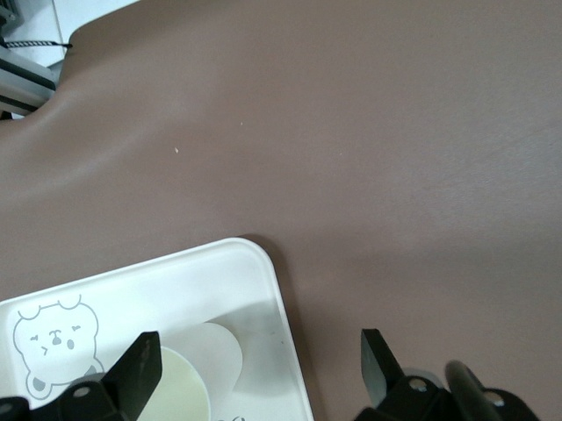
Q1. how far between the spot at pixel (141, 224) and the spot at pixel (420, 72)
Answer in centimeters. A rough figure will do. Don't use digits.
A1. twenty-seven centimetres

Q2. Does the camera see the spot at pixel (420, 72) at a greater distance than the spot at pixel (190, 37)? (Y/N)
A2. N

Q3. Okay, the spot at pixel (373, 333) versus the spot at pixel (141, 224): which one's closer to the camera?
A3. the spot at pixel (373, 333)

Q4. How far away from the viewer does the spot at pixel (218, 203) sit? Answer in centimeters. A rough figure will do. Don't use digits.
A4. twenty-nine centimetres

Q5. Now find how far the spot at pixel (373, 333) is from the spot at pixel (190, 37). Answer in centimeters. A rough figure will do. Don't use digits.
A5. twenty-nine centimetres

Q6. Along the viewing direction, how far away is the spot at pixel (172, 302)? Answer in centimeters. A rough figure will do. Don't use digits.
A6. thirty centimetres

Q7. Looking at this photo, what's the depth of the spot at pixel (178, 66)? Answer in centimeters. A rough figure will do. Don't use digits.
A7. thirty centimetres

